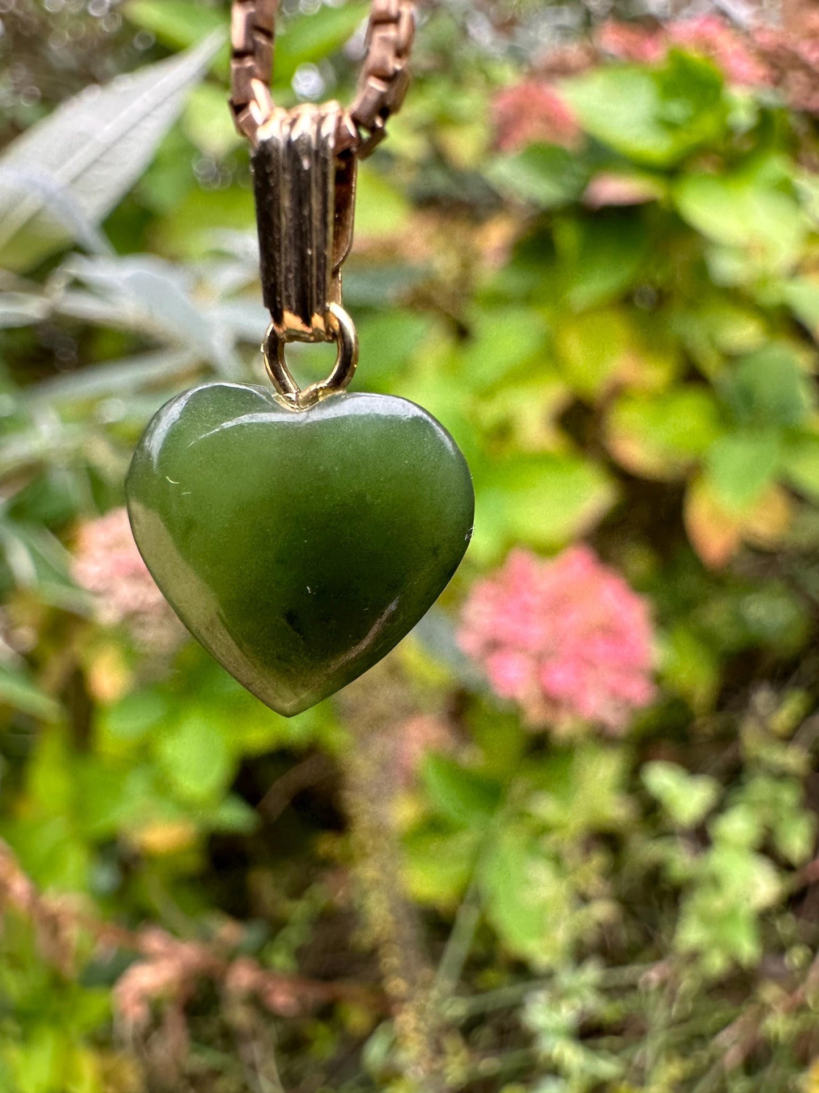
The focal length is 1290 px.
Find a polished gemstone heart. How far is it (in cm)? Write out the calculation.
Position in the image: (297, 530)
Edges: (130, 501), (461, 556)
Apparent span = √((461 − 130)² + (556 − 501)²) = 336 px
Physical span ≈ 1.5 cm
Distance = focal length × physical span / apparent span = 1290 × 1.5 / 336 = 5.8 cm
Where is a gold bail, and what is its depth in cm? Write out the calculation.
Position in the image: (302, 216)
Edges: (302, 339), (307, 103)
Apparent span = √((307 − 302)² + (339 − 103)²) = 236 px
Physical span ≈ 1.1 cm
Distance = focal length × physical span / apparent span = 1290 × 1.1 / 236 = 6.0 cm
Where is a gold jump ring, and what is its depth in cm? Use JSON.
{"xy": [323, 386], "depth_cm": 6.2}
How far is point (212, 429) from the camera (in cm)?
5.8
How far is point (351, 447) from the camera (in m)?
0.057
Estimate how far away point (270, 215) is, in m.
0.058
